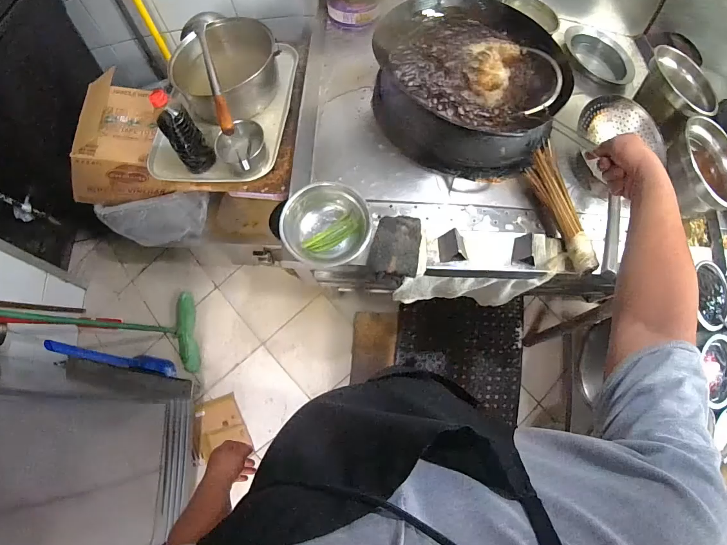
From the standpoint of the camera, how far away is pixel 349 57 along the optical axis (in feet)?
3.243

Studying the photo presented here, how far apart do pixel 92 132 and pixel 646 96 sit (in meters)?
1.496

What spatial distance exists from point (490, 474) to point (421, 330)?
1.233 m

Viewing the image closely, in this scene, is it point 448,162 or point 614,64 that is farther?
point 614,64

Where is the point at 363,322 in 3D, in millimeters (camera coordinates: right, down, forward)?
(2, 181, 1442)

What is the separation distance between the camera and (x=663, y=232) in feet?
1.128

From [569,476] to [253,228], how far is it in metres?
1.183

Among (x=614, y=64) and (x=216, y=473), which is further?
(x=614, y=64)

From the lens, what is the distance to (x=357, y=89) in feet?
3.133

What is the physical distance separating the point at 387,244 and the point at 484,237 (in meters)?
0.208

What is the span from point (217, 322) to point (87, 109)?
3.041 ft

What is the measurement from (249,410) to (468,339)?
0.836 m

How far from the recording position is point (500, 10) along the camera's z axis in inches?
31.07

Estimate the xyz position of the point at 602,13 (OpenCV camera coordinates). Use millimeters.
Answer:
(883, -886, 982)

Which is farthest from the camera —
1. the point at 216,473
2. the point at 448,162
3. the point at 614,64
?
the point at 614,64

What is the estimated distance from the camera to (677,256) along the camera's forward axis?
32.7 cm

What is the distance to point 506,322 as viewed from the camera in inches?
56.91

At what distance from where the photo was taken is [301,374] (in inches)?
53.90

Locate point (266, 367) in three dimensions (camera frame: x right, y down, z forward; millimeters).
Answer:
(-348, 348, 1381)

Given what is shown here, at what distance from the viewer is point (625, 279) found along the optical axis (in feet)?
1.229

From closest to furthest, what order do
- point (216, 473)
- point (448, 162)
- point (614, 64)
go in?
point (216, 473) → point (448, 162) → point (614, 64)

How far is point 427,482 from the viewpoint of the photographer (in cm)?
25.1
